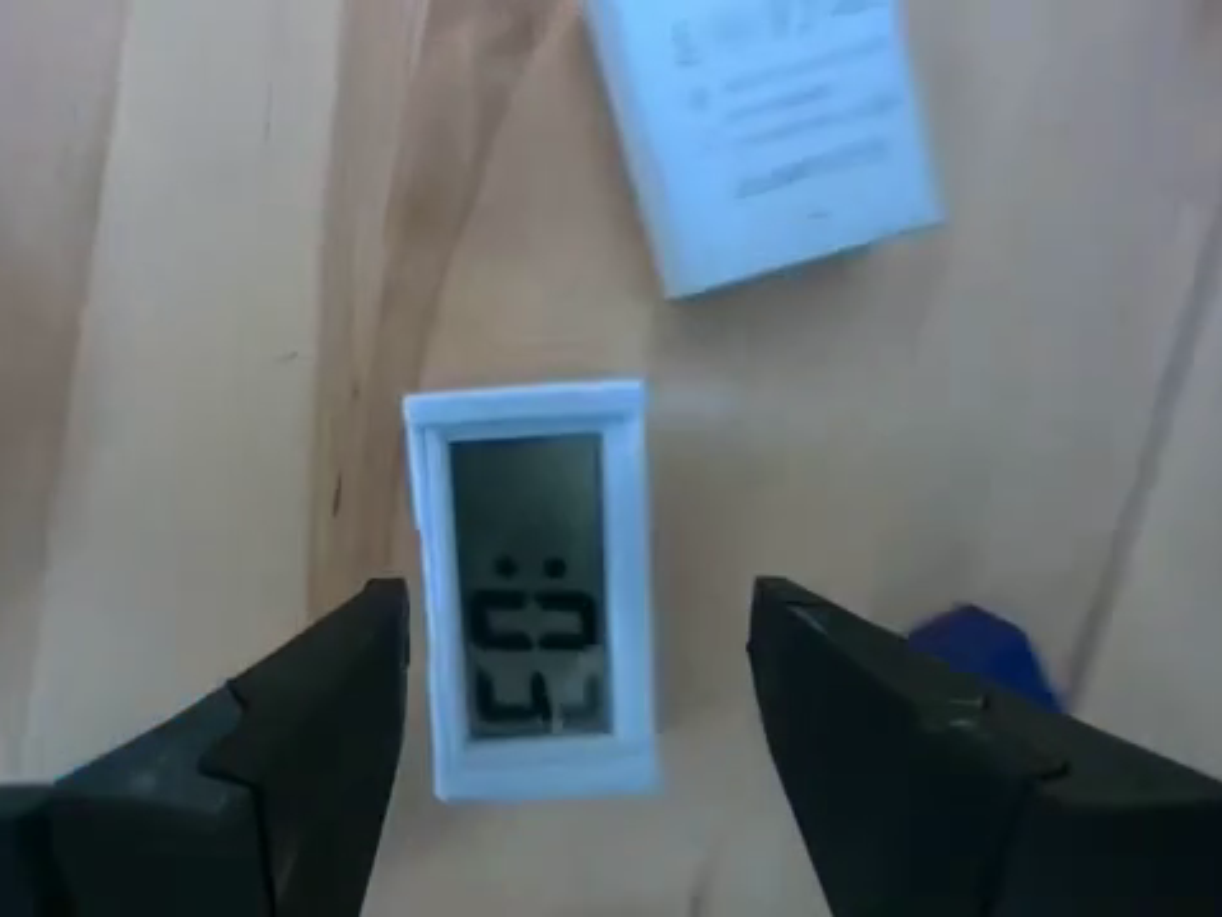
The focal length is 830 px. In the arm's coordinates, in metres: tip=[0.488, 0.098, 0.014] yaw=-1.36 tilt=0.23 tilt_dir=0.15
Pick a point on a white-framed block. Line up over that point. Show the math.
White-framed block: pixel (528, 462)
Spot straight below the gripper: (577, 587)
Gap right in the picture ≈ -0.007 m
Gap up in the picture ≈ 0.019 m
Picture right, in the arm's axes = (cos(yaw), sin(yaw)) = (cos(-1.36), sin(-1.36)) = (0.209, -0.978)
Picture up, in the arm's axes = (-sin(yaw), cos(yaw)) = (0.978, 0.209)
Move = gap right × picture right + gap up × picture up = -0.007 × (0.209, -0.978) + 0.019 × (0.978, 0.209) = (0.017, 0.011) m
Target = tip + move = (0.488, 0.098) + (0.017, 0.011) = (0.505, 0.109) m
Distance to move = √(0.017² + 0.011²) = 0.02025 m
Lined up to begin with (within 0.02 m)? 0.02025 ≥ 0.02, so no
